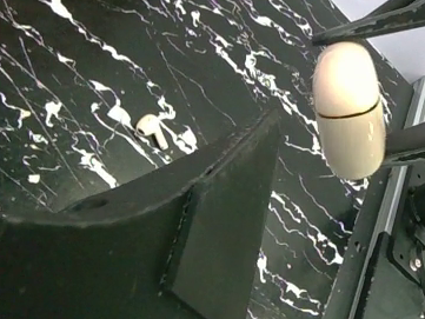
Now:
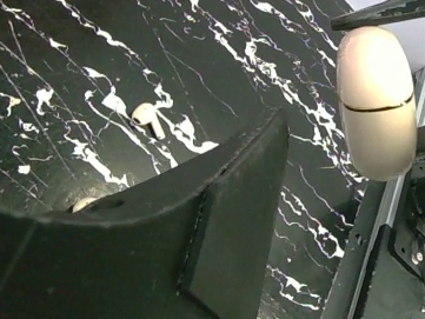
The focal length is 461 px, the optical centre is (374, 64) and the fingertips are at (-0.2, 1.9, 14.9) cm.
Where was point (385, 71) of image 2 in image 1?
[355, 81]
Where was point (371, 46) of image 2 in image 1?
[343, 60]
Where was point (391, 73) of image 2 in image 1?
[360, 83]
